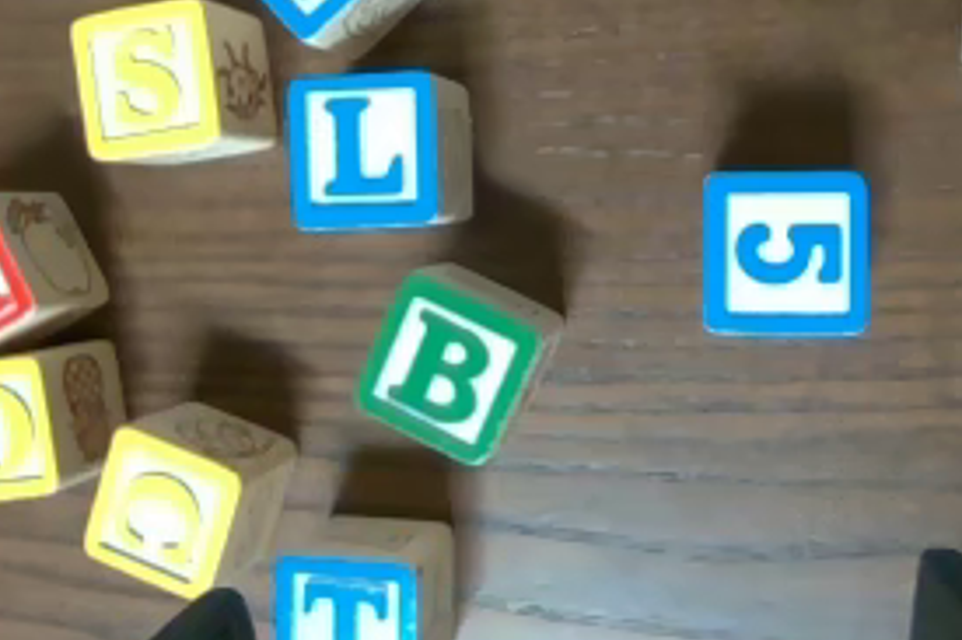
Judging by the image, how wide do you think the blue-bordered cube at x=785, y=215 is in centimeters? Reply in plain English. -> I'd estimate 3.0cm.
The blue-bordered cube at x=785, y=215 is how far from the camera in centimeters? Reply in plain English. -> Looks like 21.0cm.
